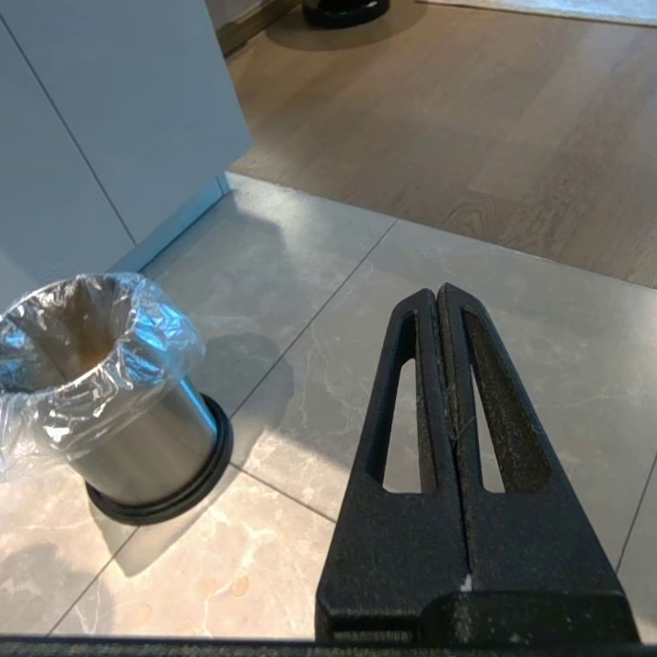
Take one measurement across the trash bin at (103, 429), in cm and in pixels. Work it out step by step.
Physical size ≈ 34.5 cm
Edges: (66, 280), (126, 522)
Apparent size = √((126 − 66)² + (522 − 280)²) = 249 px
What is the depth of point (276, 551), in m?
0.773
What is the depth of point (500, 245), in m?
1.087
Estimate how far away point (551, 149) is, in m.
1.262
